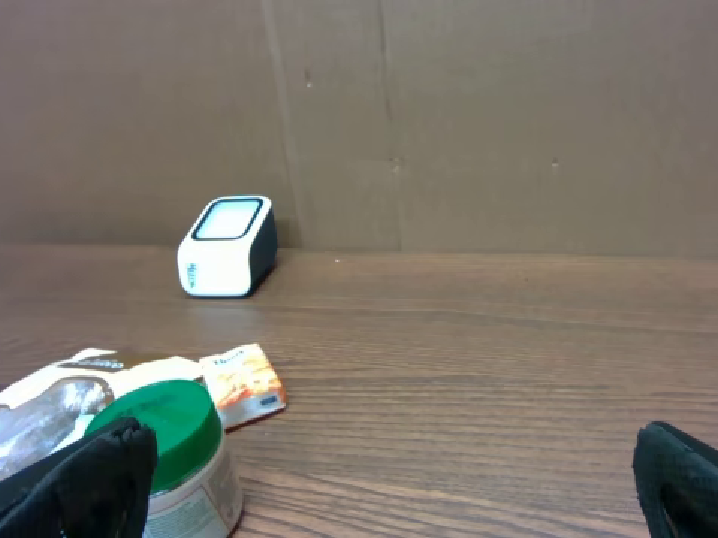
The green-lidded jar at [171, 405] left of the gripper? Reply YES or NO.

YES.

Suppose you drive the end effector forward by 10 in. Would you still come up short of the green-lidded jar at [171, 405]? Reply YES or NO.

NO.

